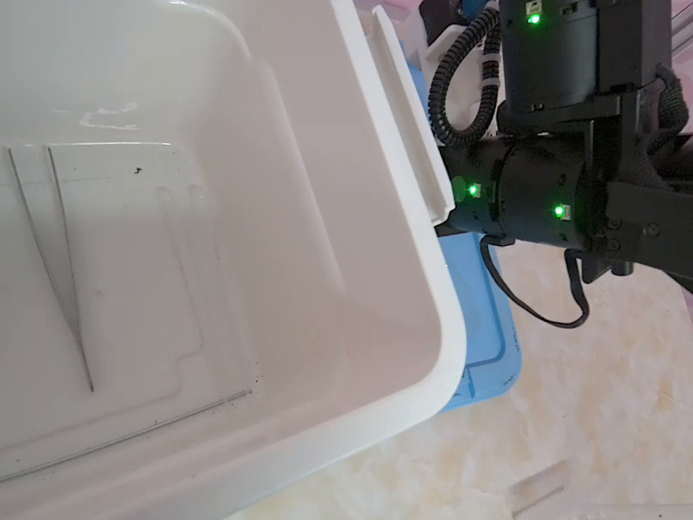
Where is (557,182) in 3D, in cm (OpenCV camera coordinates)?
(10.6, -3.5, 23.9)

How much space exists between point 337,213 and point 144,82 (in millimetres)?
152

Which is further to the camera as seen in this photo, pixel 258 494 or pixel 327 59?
pixel 327 59

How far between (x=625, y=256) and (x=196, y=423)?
251 mm

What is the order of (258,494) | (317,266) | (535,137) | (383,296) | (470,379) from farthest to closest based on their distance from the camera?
(470,379) → (535,137) → (317,266) → (383,296) → (258,494)

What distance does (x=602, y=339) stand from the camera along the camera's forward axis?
1.668 ft

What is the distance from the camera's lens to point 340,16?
0.698 ft

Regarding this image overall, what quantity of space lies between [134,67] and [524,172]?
8.69 inches

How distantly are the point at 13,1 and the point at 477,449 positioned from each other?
39.1 cm

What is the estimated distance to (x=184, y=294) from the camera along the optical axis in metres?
0.311

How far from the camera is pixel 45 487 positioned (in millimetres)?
244

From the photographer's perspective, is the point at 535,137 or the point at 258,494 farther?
the point at 535,137

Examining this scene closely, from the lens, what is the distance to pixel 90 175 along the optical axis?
31.1 centimetres

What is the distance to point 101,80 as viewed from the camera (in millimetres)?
283

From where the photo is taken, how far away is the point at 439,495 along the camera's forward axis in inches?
13.67

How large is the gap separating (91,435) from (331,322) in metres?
0.149

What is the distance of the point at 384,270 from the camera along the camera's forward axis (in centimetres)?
20.3

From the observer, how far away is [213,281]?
32.3cm

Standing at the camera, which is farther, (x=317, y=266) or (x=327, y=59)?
(x=317, y=266)

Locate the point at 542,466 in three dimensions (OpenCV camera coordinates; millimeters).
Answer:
(180, 177, 407)

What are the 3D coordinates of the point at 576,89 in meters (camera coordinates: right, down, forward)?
(0.104, -0.070, 0.218)

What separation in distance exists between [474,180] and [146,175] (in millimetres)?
212

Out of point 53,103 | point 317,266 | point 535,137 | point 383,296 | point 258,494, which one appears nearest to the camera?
point 258,494
